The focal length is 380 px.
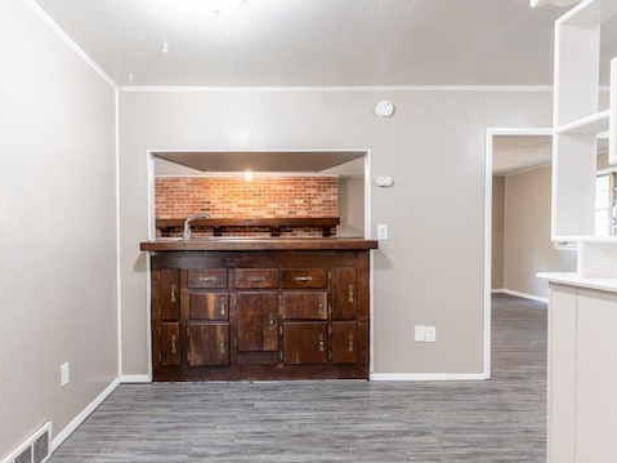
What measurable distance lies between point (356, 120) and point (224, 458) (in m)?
2.48

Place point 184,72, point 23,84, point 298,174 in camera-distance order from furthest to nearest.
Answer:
point 298,174 > point 184,72 > point 23,84

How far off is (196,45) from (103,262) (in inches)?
61.4

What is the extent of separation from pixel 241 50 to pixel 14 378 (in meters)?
2.12

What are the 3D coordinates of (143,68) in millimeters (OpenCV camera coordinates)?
(-1133, -1107, 2548)

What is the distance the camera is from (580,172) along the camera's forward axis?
1.41 meters

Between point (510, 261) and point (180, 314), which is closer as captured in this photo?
point (180, 314)

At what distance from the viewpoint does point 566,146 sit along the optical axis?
55.6 inches

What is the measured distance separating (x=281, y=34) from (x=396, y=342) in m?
2.34

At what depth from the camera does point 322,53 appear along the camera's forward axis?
96.0 inches

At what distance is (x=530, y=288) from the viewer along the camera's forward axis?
7.27 m

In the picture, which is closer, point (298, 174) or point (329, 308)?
point (329, 308)

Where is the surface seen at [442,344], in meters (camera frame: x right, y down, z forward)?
(1.04, 0.90, 3.12)

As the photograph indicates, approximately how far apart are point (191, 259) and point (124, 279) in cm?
56

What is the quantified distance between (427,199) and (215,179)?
4472mm

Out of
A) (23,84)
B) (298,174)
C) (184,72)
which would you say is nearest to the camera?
(23,84)

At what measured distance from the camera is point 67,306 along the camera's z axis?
6.67ft

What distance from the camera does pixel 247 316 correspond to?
2.89 metres

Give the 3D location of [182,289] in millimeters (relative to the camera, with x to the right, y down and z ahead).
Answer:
(-979, 448, 2846)

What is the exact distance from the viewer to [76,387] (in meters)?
2.13

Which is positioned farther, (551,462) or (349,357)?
(349,357)

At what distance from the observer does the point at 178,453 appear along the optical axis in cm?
191

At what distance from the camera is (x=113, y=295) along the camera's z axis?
2736mm
